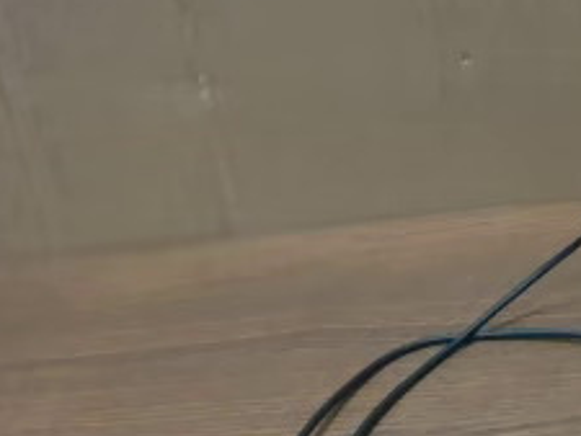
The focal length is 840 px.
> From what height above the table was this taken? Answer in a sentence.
It's 25.6 centimeters up.
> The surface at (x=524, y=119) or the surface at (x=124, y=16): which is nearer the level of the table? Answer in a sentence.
It's the surface at (x=524, y=119).
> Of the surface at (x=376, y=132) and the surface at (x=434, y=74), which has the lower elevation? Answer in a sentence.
It's the surface at (x=376, y=132).
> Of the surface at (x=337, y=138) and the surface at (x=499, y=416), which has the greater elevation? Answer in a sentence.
It's the surface at (x=337, y=138).
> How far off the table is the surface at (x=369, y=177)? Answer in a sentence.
It's 3.2 centimeters up.
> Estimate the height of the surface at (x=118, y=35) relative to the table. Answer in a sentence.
Its height is 15.9 centimeters.
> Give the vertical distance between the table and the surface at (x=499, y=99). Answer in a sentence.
It's 7.8 centimeters up.
